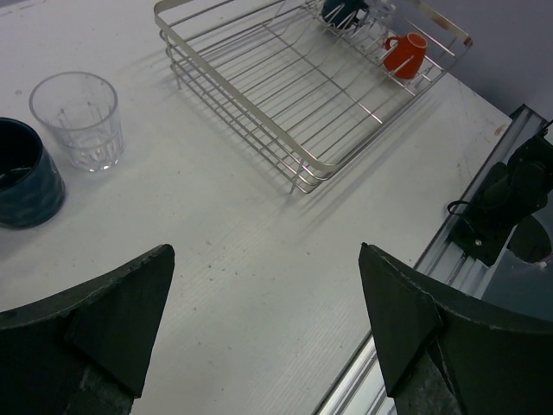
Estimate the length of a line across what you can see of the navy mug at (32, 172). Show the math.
True span ≈ 10.3 cm
Opposite edges: (32, 130), (32, 226)
Span in the image = 226 - 130 = 96 px
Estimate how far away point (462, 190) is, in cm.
54.2
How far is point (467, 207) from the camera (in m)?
0.52
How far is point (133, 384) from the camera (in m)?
0.11
